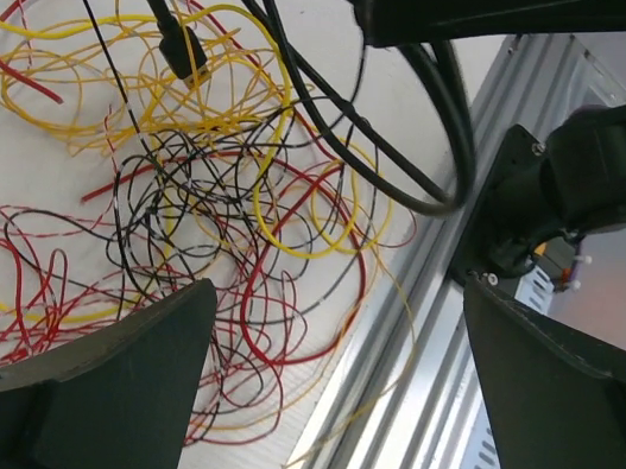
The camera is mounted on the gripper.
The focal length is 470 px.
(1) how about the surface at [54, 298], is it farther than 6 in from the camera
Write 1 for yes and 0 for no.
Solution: 1
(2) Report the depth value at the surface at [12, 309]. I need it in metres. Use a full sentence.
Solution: Along the camera's viewing axis, the surface at [12, 309] is 0.262 m out.
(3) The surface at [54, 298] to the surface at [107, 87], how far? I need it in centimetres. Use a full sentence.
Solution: The distance separating the surface at [54, 298] and the surface at [107, 87] is roughly 14.4 cm.
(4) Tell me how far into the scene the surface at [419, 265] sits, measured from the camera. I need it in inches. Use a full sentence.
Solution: The surface at [419, 265] appears at a camera distance of 15.4 in.
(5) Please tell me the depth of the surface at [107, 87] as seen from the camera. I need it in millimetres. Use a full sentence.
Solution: In this image, the depth of the surface at [107, 87] is roughly 317 mm.
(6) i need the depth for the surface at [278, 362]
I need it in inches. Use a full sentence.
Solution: Relative to the camera, the surface at [278, 362] sits at a depth of 12.4 in.
